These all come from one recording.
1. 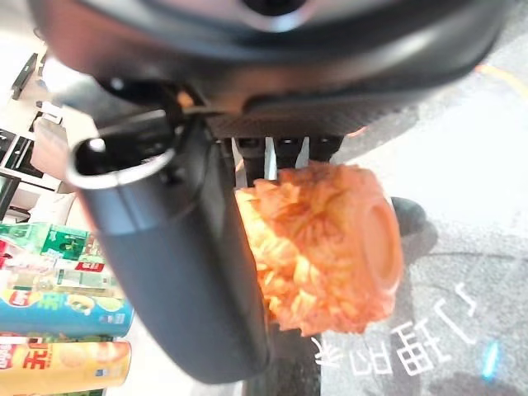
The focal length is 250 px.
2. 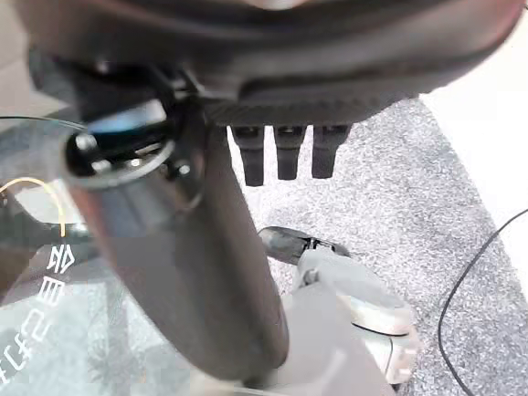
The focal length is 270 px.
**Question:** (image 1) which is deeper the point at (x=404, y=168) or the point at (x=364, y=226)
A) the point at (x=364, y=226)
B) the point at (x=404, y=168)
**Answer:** B

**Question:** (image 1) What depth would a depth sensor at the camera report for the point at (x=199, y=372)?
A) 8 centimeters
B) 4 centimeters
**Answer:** A

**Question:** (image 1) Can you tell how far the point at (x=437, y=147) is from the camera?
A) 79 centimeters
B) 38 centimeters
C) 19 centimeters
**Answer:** C

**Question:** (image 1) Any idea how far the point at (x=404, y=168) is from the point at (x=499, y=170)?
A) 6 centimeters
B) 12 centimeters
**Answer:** A

